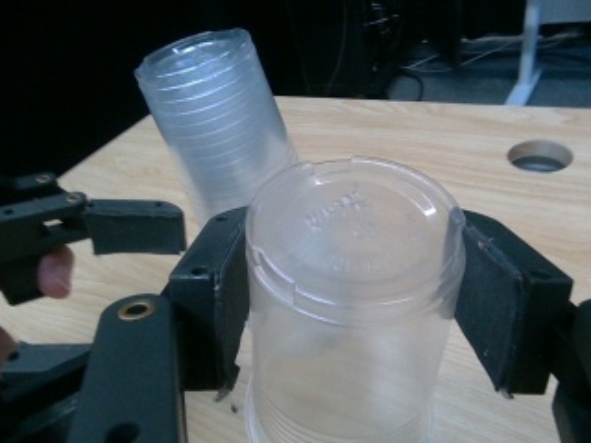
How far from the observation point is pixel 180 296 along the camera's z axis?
2.79 inches

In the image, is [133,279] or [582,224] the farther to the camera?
[133,279]

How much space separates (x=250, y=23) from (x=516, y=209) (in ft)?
4.636

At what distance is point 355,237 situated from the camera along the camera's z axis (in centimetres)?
8.8

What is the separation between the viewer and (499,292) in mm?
75

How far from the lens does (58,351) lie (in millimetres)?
114

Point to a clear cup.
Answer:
[351,296]

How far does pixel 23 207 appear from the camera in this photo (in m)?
0.164

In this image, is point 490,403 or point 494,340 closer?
point 494,340

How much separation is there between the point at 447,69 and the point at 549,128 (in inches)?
65.49

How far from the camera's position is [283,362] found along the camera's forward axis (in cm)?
8.9

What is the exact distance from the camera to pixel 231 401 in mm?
246

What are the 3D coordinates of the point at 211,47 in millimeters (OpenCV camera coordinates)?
(-34, -71, 164)

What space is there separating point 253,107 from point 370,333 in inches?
4.50

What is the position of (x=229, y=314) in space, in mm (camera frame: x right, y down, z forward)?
(-13, 18, 79)

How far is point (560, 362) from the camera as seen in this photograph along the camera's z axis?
6.8 cm

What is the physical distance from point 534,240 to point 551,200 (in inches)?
1.86
